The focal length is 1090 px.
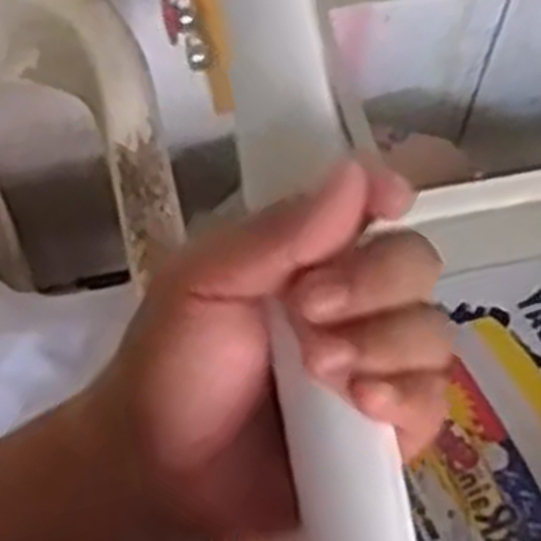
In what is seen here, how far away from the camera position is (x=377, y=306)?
295 mm

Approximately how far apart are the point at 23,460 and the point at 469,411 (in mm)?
726

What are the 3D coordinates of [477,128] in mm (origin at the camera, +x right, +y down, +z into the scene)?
(258, -178, 1352)

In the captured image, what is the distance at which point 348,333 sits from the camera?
11.48 inches

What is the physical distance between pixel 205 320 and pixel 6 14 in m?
0.686

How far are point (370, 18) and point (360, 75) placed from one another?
0.074 metres

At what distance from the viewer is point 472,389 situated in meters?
1.015

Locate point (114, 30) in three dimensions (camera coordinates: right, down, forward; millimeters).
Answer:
(-137, -211, 934)

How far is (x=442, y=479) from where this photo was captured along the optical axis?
0.972 metres

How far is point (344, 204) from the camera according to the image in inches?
11.37

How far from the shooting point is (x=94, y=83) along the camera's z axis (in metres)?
0.947

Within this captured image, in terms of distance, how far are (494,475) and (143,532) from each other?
702 millimetres

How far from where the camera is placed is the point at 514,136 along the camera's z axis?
1.384 meters

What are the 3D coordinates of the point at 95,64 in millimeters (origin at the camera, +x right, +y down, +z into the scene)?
(-154, -182, 940)

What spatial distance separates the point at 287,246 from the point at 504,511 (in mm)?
734

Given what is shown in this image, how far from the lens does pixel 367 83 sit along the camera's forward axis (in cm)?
121.5

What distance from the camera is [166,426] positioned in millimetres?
309
